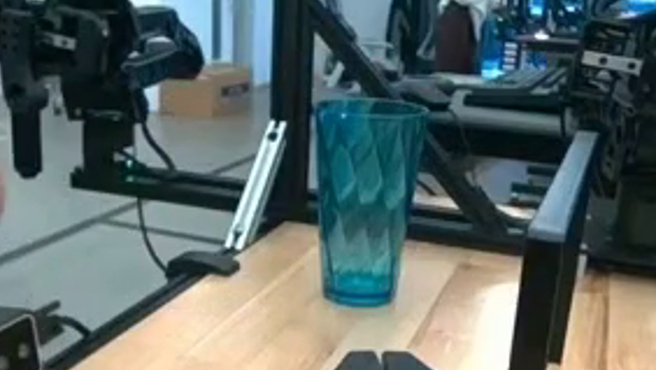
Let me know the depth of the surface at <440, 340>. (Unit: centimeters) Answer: 54.4 cm
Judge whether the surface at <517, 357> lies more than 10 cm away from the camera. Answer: Yes
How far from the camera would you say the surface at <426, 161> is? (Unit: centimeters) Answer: 75.5 cm
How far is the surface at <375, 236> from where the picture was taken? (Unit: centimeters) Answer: 58.5 cm
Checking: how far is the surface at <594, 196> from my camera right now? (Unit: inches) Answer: 28.9 in
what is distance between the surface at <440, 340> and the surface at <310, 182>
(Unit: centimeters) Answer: 32.1 cm
